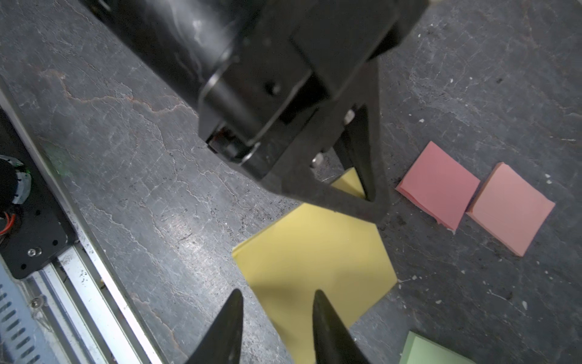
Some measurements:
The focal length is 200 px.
which direction does the salmon square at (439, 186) have to move sideways to be centered in the pic? Return JSON.
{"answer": "left"}
The torn yellow scrap to the left of the fingertips? Return JSON.
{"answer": false}
quick depth q: does the salmon square need to go farther from the cam or closer to the cam to get to the torn yellow scrap? Return JSON.
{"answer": "closer"}
